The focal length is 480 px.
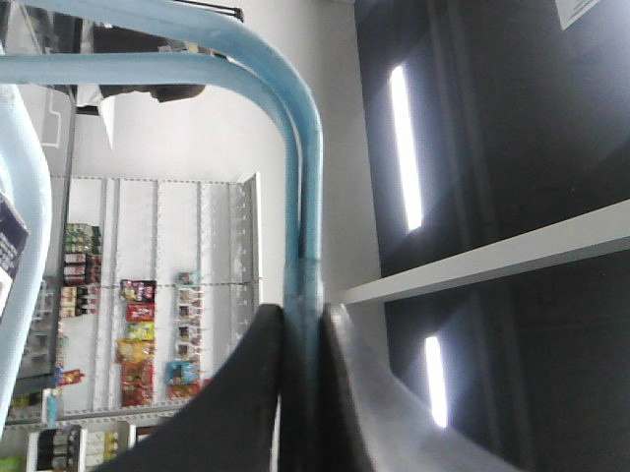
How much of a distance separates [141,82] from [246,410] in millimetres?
125

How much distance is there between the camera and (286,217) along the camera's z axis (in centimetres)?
13.0

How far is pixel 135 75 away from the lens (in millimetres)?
160

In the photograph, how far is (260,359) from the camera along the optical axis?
8.7cm

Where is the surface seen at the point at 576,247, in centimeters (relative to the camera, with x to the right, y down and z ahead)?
(120.9, 14.4, 218.3)

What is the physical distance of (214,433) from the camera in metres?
0.07

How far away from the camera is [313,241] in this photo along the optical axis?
12.5cm

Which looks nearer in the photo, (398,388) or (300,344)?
(398,388)

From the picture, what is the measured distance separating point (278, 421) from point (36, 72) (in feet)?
0.48

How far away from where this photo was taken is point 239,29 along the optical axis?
0.12 metres

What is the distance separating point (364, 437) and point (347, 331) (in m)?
0.03

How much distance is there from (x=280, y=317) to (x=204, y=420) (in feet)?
0.12

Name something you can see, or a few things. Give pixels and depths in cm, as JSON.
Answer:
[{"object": "basket", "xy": [308, 148], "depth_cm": 11.9}]

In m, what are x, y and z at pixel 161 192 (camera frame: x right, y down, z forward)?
(-1.278, -0.204, 4.390)

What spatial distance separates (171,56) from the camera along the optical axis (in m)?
0.15

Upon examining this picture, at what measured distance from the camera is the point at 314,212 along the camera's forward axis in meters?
0.13

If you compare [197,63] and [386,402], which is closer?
[386,402]

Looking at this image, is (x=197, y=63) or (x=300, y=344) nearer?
(x=300, y=344)
